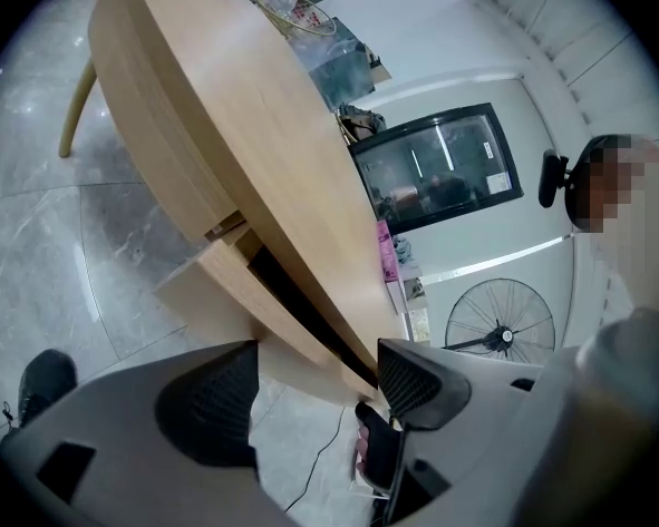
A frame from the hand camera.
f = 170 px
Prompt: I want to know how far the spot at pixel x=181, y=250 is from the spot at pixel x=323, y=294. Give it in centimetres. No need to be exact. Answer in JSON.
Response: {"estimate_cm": 49}

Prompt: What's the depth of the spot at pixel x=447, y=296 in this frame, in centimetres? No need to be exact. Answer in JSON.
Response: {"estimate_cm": 149}

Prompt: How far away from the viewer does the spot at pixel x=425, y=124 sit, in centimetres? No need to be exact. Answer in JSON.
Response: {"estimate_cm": 45}

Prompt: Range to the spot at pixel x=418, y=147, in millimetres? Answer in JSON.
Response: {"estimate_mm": 504}

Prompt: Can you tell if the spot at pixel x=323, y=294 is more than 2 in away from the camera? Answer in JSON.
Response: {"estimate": true}

